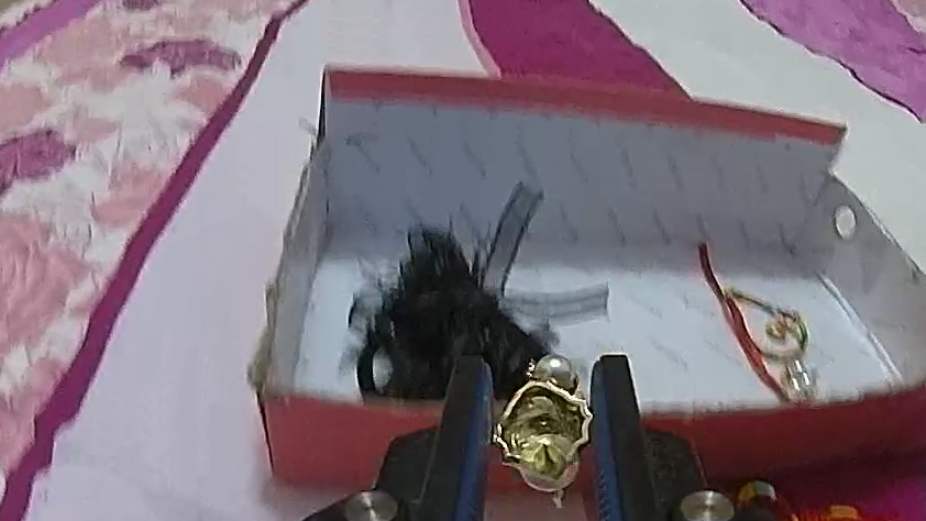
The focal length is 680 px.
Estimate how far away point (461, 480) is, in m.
0.086
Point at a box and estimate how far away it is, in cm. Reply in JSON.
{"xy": [647, 176], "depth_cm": 34.1}
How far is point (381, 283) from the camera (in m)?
0.300
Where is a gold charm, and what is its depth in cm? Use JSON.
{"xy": [543, 424], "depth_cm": 12.1}
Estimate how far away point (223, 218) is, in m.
0.318
